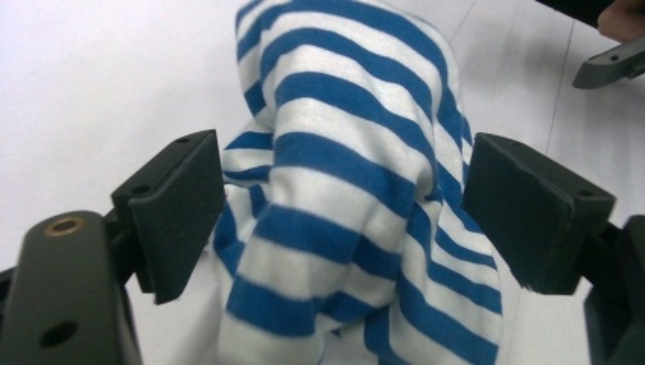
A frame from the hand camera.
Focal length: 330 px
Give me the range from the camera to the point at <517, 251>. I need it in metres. 0.084 m
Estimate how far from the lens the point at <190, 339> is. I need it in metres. 0.125 m
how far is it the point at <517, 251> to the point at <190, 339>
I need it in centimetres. 11.6 cm
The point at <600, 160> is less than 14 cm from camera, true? no
